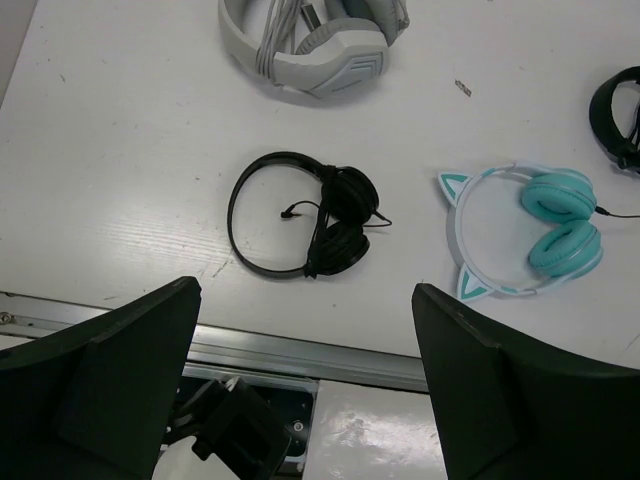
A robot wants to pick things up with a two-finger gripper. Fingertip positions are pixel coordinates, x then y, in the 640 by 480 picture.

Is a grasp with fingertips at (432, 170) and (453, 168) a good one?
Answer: No

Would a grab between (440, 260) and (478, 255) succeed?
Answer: Yes

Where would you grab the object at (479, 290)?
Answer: [[442, 237], [464, 235]]

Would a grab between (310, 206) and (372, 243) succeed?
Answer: Yes

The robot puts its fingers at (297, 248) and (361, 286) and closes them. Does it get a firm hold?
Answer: No

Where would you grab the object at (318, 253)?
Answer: [[303, 220], [357, 270]]

